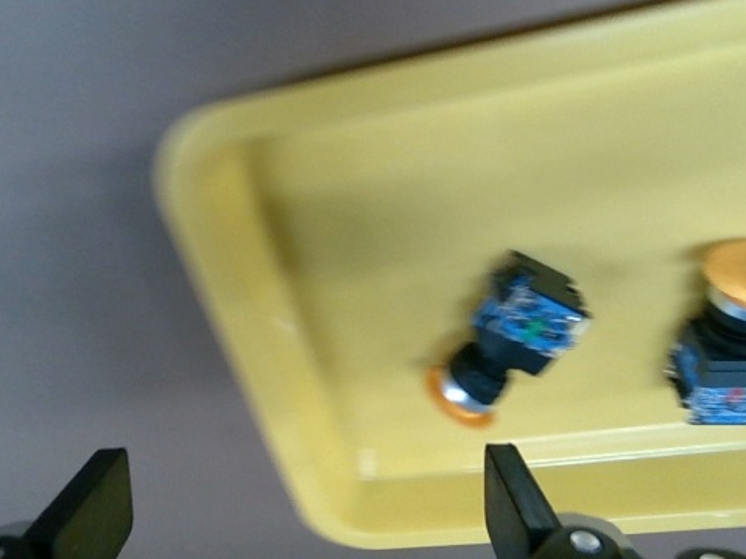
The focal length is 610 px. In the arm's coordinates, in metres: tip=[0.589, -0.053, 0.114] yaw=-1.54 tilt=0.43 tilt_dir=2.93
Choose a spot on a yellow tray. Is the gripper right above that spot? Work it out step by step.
Yellow tray: at (341, 210)
Going straight down, the gripper lands at: (349, 232)
Gap right in the picture ~ -0.004 m
Gap up in the picture ~ 0.010 m
Picture right, in the arm's axes = (cos(yaw), sin(yaw)) = (cos(-1.54), sin(-1.54)) = (0.031, -1.000)
Picture up, in the arm's axes = (-sin(yaw), cos(yaw)) = (1.000, 0.031)
Move = gap right * picture right + gap up * picture up = -0.004 * (0.031, -1.000) + 0.010 * (1.000, 0.031) = (0.010, 0.004) m
Goal = tip + move = (0.589, -0.053) + (0.010, 0.004) = (0.599, -0.049) m
Length of the move = sqrt(0.010**2 + 0.004**2) = 0.011 m
Lined up (within 0.02 m)? 0.011 < 0.02, so yes
